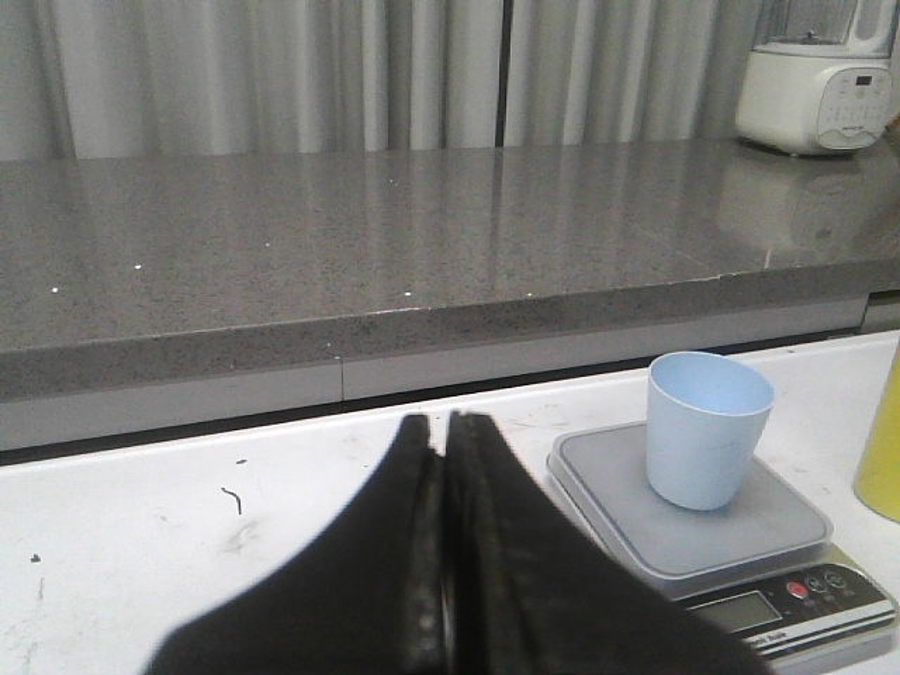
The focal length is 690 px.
Operator: If I'm facing the camera, should I look to my right or left of the cup to find the bottle at (876, 484)?
Robot: left
Operator: If the cup were moved slightly leftward in the frame, would it get farther from the bottle at (876, 484) in the image?
Robot: yes
Operator: To move the scale at (754, 563) away from the middle of the image, do I slide it right or left?
Robot: right
Operator: Suppose the planner mirrors the frame horizontally. Which side, left or right, holds the white blender?
Robot: left
Operator: First claim: the cup is not nearer the camera than the white blender. Second claim: the white blender is not nearer the camera than the cup. Which is mistaken, the second claim or the first claim?
Robot: the first claim
